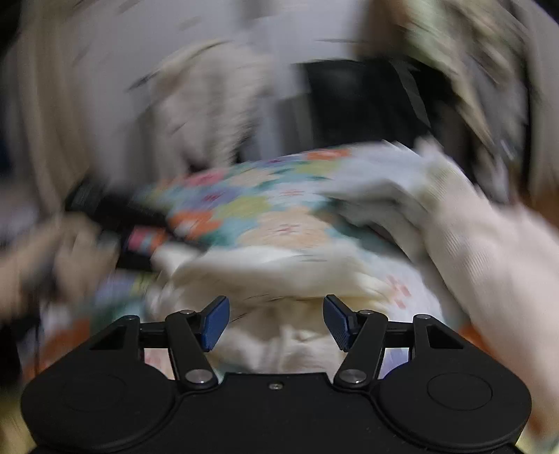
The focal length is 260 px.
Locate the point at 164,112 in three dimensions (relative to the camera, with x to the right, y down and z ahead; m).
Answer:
(-0.507, -0.622, 1.034)

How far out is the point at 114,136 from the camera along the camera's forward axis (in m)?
1.429

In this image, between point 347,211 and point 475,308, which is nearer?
point 475,308

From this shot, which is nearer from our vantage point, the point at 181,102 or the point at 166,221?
the point at 166,221

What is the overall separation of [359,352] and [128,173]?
74.25 inches

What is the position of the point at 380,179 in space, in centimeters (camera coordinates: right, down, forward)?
(16.0, -9.7, 35.3)

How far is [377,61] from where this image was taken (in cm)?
92.6

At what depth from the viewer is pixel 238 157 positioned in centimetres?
116.7

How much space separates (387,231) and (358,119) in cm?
89.8

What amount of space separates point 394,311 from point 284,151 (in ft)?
4.529

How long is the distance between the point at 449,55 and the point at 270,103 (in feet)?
3.431

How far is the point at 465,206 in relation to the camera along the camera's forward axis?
0.258 meters

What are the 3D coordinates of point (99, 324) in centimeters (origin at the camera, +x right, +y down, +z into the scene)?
(-23.8, 10.9, 29.0)

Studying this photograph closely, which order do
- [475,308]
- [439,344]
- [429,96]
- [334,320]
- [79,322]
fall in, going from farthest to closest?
[429,96], [79,322], [475,308], [334,320], [439,344]

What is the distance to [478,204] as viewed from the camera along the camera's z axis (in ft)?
0.836

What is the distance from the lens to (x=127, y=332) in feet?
0.242

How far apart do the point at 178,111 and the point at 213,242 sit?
0.941 m

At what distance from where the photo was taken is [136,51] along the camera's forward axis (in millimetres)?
1154

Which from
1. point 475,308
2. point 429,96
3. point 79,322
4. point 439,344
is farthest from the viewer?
point 429,96

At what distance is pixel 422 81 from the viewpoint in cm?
90.7

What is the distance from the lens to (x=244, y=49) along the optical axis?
953 mm

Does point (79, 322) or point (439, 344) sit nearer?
point (439, 344)

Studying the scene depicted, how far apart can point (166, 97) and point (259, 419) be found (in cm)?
129.1
